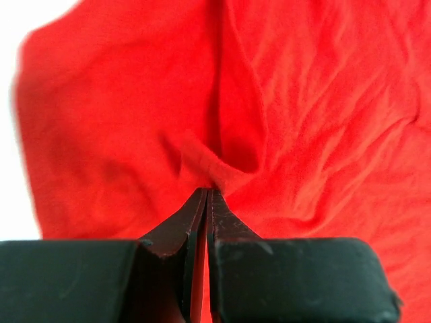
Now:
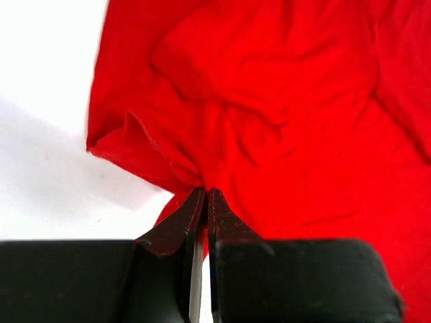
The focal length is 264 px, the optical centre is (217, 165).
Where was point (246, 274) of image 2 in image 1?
on the gripper
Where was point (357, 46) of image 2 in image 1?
out of view
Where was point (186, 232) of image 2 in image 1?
on the gripper
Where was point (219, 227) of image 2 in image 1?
on the gripper
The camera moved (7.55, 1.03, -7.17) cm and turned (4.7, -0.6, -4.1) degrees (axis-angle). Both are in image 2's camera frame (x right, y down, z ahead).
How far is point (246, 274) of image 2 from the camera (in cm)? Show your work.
Same point in image 1: it moves with the camera, so can't triangulate
Depth ~ 3.1 cm
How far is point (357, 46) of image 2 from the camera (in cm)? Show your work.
Same point in image 1: out of view, so can't triangulate
Depth ~ 26.3 cm
